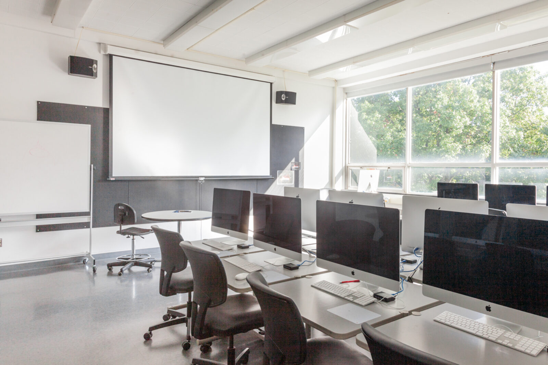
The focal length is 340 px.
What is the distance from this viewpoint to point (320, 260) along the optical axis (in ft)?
7.18

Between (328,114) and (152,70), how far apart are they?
3845 millimetres

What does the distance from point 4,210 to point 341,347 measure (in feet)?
14.4

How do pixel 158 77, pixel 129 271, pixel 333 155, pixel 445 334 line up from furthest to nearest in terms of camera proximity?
pixel 333 155, pixel 158 77, pixel 129 271, pixel 445 334

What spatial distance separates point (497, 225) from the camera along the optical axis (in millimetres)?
1472

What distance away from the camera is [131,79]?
5082mm

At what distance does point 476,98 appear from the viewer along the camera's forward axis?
5.54m

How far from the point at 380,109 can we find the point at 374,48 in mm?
1808

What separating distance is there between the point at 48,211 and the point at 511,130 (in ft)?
21.8

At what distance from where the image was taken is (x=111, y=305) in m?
3.37

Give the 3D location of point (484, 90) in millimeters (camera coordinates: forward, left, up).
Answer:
(5449, -3362, 1464)

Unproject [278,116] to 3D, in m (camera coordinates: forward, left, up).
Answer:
(6.79, -0.09, 1.32)

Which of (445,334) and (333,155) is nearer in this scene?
(445,334)

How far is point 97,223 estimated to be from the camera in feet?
16.2

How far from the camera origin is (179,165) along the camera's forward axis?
5566 millimetres

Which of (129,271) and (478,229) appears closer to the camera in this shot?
(478,229)

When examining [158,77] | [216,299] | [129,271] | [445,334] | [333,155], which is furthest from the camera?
[333,155]

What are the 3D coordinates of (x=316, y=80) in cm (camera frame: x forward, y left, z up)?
(727, -91, 216)

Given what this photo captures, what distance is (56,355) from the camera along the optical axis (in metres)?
2.46

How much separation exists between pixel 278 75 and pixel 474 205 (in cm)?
511

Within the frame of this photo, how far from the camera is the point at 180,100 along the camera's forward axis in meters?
5.55

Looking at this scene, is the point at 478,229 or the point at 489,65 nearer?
the point at 478,229

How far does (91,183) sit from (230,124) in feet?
8.08
